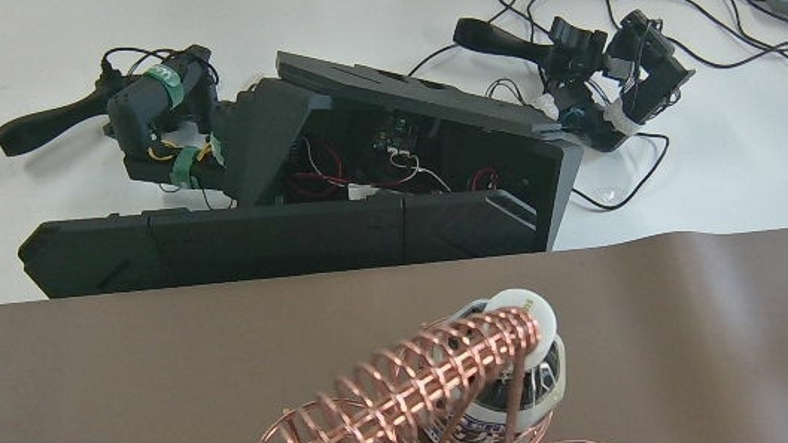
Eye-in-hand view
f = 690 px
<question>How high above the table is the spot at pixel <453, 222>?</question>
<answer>21 mm</answer>
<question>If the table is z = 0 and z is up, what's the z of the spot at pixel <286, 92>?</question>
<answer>92 mm</answer>
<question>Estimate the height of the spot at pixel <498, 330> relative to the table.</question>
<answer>228 mm</answer>
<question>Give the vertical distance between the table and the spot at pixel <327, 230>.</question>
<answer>25 mm</answer>
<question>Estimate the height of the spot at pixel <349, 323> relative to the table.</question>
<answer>0 mm</answer>
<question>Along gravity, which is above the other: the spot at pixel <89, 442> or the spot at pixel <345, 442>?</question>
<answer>The spot at pixel <345, 442></answer>
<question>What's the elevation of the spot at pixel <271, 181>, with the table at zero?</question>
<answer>43 mm</answer>
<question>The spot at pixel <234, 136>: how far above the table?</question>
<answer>38 mm</answer>
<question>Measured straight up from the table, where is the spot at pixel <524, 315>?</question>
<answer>218 mm</answer>
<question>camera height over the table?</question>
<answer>462 mm</answer>
